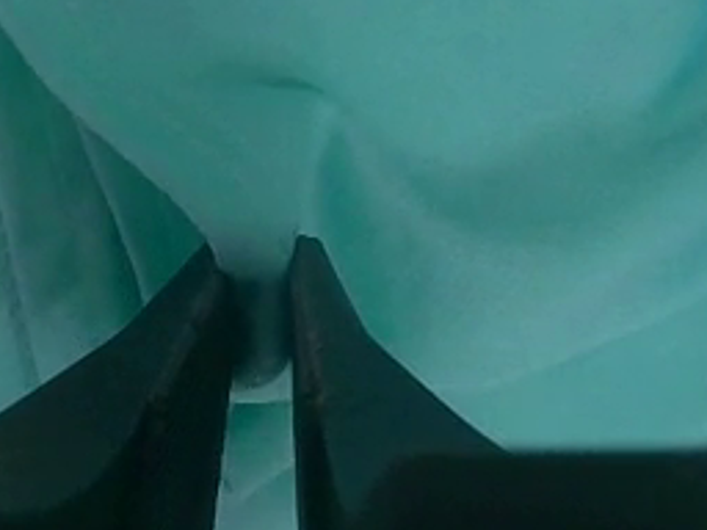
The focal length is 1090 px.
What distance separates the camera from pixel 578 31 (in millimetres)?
175

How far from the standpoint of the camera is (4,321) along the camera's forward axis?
0.16m

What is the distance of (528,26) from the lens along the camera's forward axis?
172 millimetres

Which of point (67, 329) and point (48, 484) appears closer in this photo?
point (48, 484)

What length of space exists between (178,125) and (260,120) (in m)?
0.01

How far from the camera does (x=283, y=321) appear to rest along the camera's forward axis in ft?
0.52

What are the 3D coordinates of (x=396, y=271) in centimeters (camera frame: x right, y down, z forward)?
(0.7, 0.1, 17.5)

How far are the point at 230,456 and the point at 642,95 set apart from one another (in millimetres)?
91

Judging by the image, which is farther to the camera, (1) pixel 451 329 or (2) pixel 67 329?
(1) pixel 451 329

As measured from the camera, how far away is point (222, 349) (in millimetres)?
137

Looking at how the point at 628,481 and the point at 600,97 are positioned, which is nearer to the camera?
the point at 628,481

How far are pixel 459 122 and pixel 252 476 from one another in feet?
0.22

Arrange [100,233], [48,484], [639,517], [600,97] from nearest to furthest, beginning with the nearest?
[639,517]
[48,484]
[100,233]
[600,97]

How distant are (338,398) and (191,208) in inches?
2.69

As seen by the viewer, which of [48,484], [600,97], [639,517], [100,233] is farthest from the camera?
[600,97]

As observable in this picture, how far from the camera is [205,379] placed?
0.12m

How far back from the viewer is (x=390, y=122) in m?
0.17

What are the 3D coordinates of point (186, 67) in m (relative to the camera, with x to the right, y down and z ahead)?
(-0.024, -0.028, 0.151)

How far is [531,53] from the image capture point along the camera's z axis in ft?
0.57

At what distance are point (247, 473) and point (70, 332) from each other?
3.9 cm

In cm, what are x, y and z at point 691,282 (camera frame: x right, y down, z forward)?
(6.3, 0.3, 20.6)

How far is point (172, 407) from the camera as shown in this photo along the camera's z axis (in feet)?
0.30
